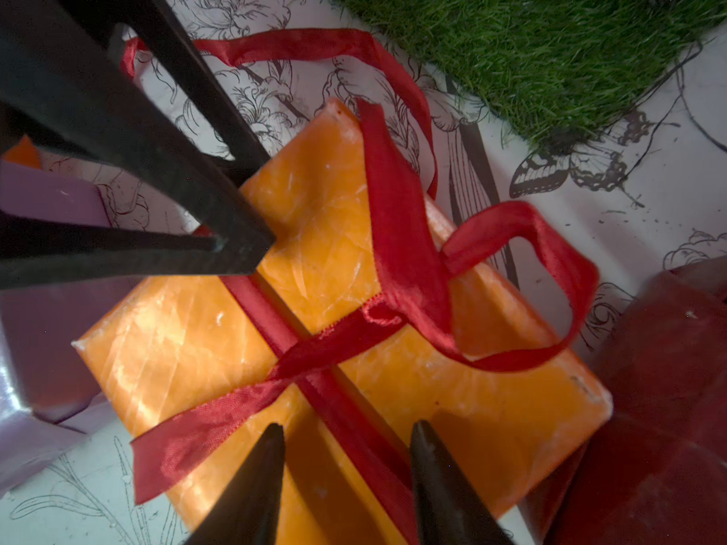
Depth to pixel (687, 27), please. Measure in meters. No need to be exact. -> Approximately 0.17 m.
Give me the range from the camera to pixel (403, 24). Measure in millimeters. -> Approximately 193 mm.
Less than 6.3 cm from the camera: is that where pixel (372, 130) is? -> Nope.
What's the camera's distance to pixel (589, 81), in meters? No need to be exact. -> Approximately 0.18 m.
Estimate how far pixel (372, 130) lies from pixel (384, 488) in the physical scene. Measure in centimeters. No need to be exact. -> Approximately 11 cm.
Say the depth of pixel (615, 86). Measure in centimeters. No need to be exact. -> Approximately 17 cm.
